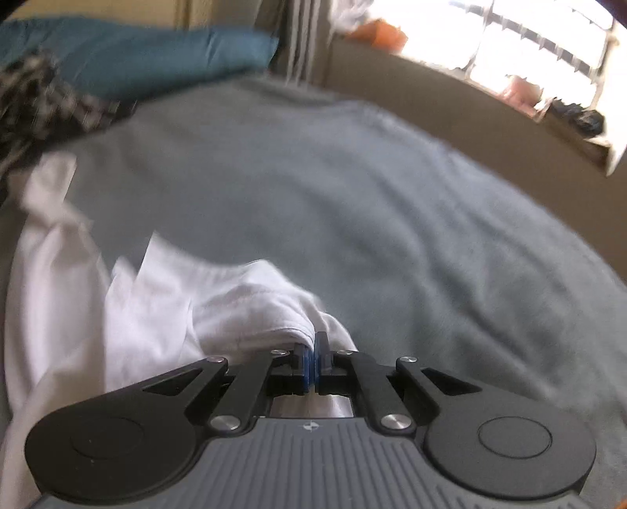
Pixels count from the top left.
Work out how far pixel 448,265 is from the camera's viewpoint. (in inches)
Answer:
Somewhere near 11.3 in.
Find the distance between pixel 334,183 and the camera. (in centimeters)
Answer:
Close to 35.3 cm.
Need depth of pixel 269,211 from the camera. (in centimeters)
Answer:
Somewhere near 29.7 cm.
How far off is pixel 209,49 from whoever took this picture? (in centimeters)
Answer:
Roughly 55.0 cm from the viewpoint.
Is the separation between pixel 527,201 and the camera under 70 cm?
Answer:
Yes
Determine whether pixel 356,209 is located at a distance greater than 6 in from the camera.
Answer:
Yes
